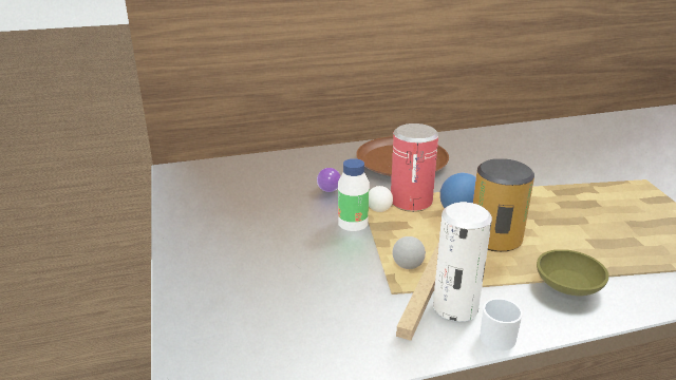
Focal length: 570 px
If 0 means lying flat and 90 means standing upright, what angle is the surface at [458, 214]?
1 deg
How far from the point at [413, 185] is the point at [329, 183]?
14.3 cm
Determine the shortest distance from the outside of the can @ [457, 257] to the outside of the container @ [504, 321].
1.5 cm
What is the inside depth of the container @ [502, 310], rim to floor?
3.5 cm
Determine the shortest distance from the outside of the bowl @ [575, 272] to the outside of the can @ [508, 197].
4.3 cm
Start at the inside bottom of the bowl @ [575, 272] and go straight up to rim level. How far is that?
2.0 cm
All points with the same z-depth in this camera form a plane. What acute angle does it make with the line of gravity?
28 deg
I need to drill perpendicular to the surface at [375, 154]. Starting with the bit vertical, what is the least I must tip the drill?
1 deg
